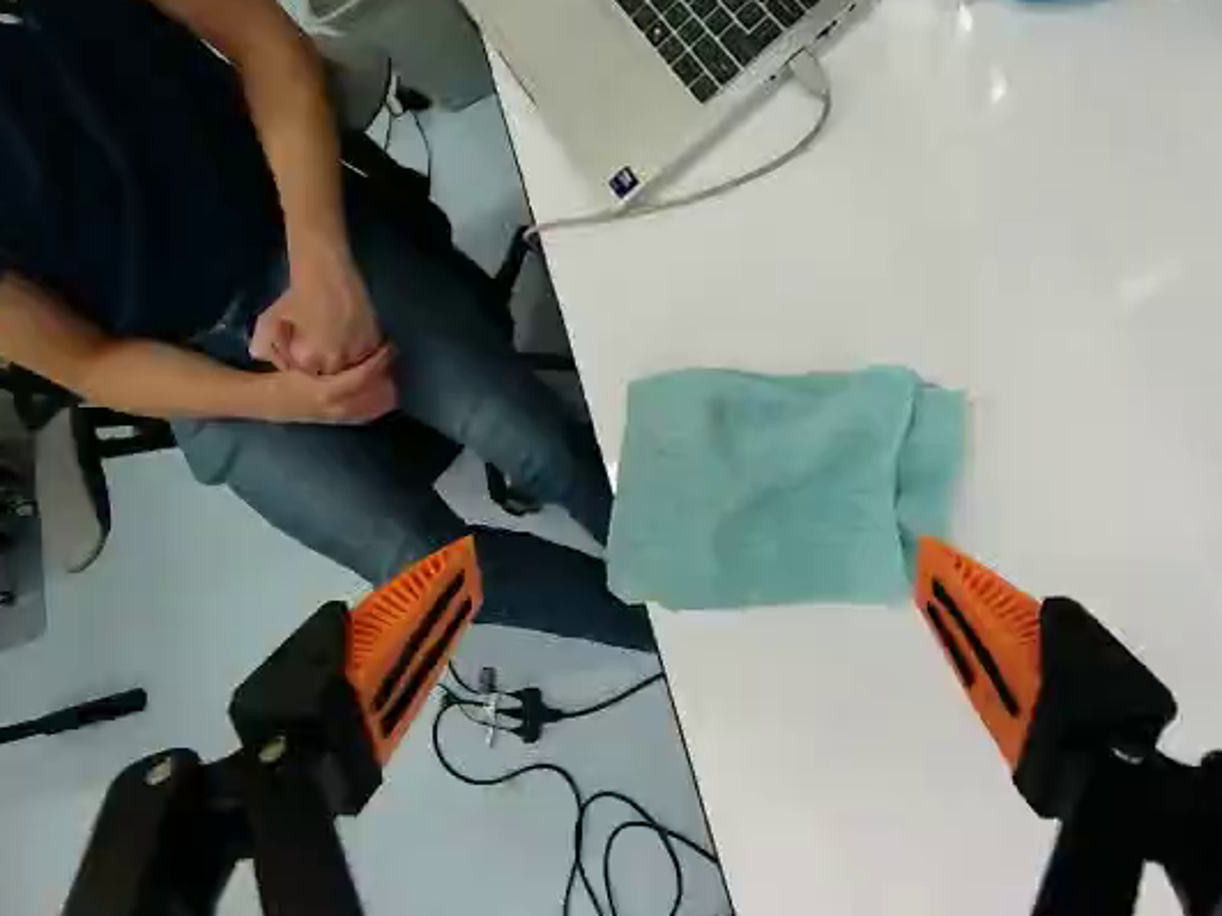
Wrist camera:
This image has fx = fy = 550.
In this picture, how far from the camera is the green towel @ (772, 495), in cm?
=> The depth is 29.6 cm.
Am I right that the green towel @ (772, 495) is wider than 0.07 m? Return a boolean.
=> True
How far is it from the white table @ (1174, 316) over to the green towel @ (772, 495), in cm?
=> That's roughly 23.3 cm.
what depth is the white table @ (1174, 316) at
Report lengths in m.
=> That's 0.286 m.
